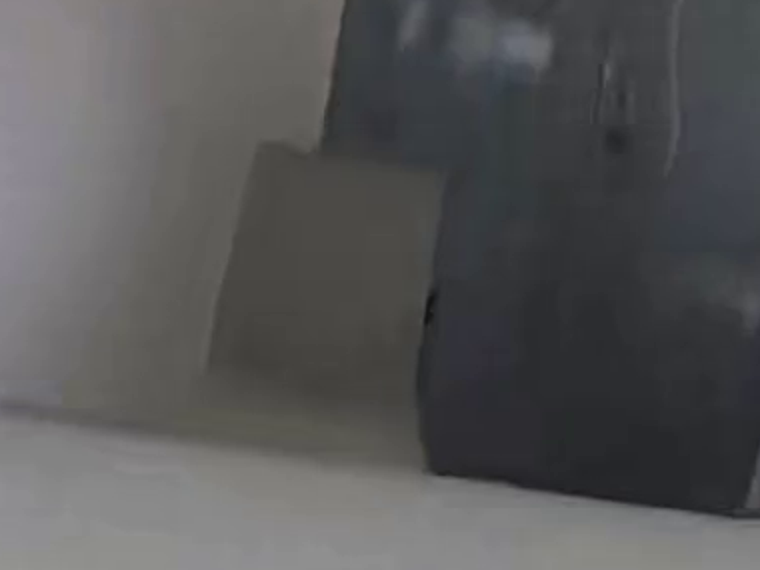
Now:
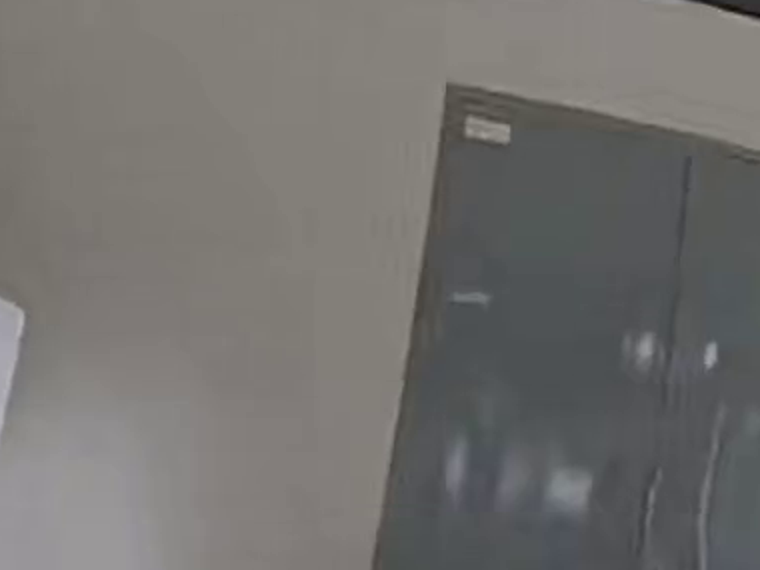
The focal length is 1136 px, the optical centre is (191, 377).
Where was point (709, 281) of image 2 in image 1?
out of view
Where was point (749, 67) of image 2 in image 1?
out of view
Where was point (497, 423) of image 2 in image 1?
out of view
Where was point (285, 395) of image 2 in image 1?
out of view
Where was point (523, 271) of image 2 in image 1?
out of view
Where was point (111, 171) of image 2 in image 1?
out of view
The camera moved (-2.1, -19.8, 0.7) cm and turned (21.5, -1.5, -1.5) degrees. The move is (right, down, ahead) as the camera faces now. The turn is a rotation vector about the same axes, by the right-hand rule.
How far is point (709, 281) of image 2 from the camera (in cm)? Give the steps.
Match in image 1: out of view, so can't triangulate
Depth ≈ 293.6 cm
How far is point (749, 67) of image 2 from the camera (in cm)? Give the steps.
Match in image 1: out of view, so can't triangulate
Depth ≈ 298.8 cm
